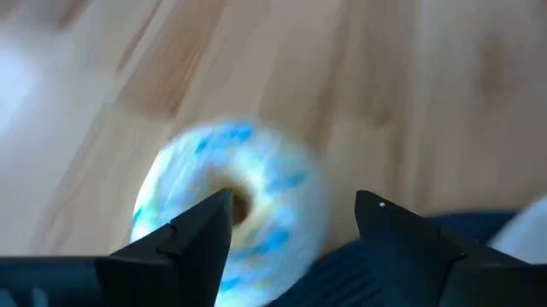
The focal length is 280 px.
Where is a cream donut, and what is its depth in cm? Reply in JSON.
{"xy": [234, 153], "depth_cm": 12.7}
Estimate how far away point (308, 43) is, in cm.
19.3
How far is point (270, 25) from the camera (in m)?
0.199
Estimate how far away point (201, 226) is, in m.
0.072
